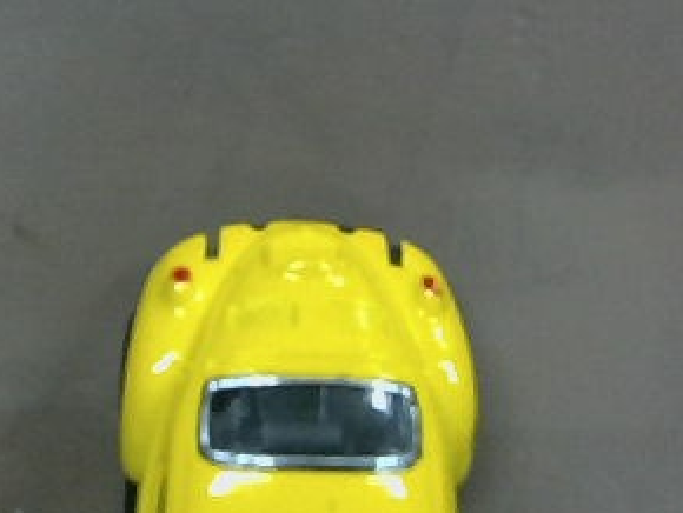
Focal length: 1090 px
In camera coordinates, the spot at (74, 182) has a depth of 15.3 cm.
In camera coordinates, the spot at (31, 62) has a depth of 15.0 cm.
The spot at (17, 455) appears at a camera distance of 15.8 cm.
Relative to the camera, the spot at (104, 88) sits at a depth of 15.1 cm.
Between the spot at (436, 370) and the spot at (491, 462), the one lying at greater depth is the spot at (491, 462).
